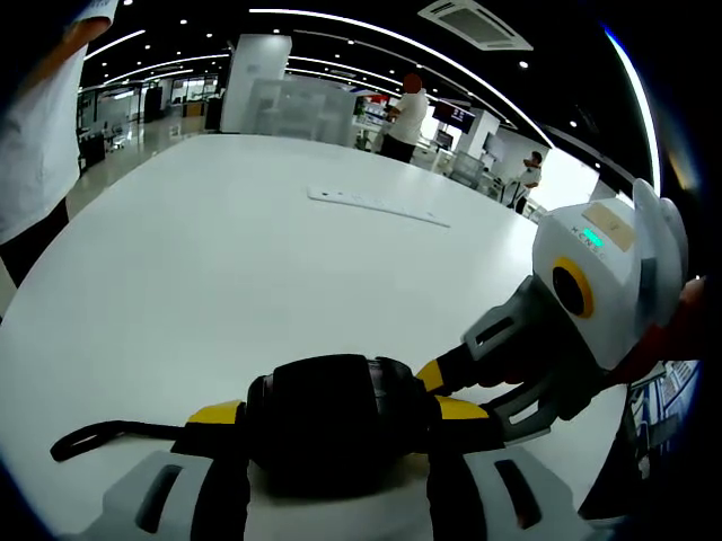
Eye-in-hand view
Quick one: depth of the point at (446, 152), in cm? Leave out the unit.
373.0
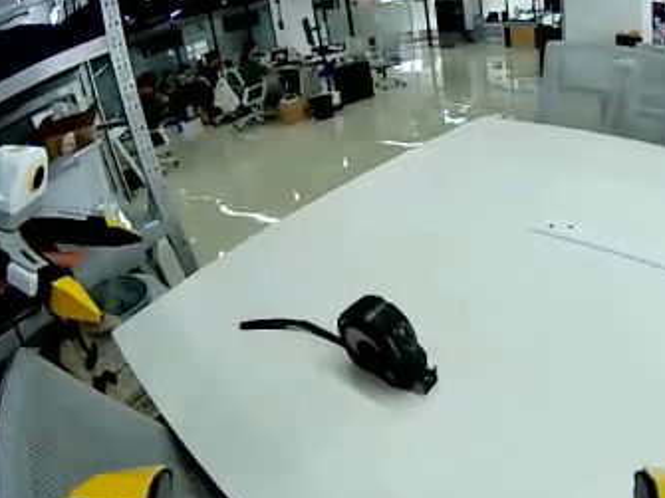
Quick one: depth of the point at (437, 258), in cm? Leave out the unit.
61.0
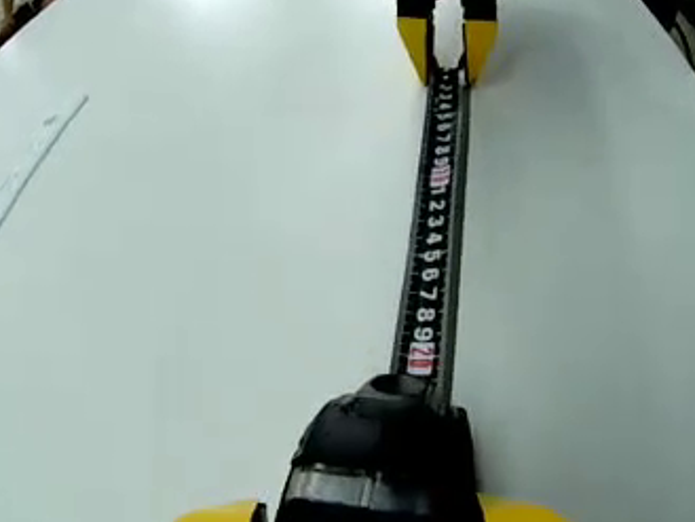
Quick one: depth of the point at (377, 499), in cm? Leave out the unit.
8.3
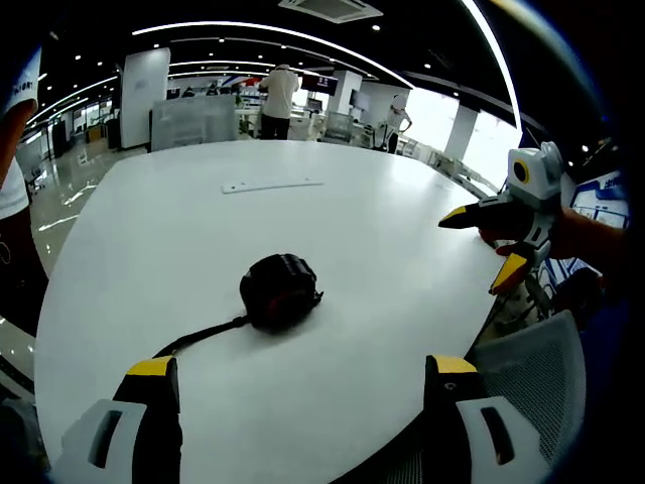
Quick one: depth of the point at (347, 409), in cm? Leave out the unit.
18.6
